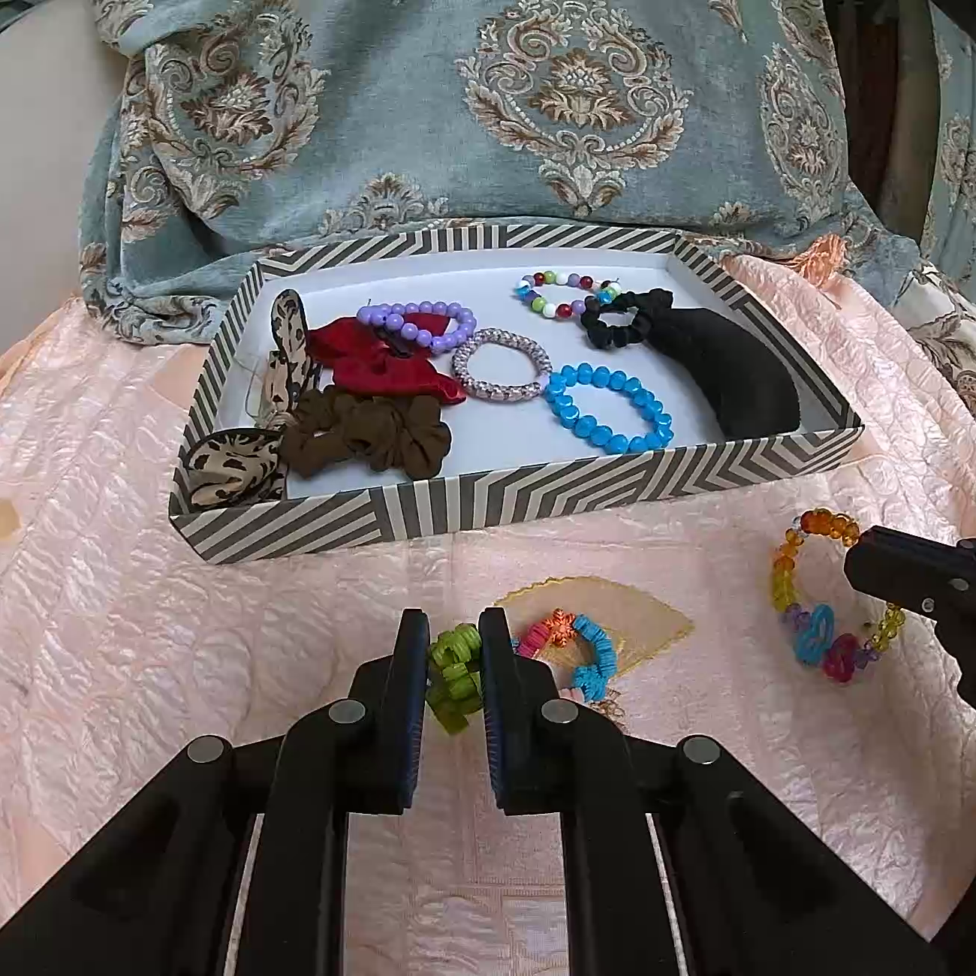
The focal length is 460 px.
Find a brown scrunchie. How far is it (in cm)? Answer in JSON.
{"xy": [390, 432], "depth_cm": 18.4}
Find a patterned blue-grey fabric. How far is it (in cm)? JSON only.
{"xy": [269, 154], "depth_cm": 28.5}
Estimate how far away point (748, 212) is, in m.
0.33
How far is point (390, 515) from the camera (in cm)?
16.1
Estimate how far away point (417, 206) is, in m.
0.32
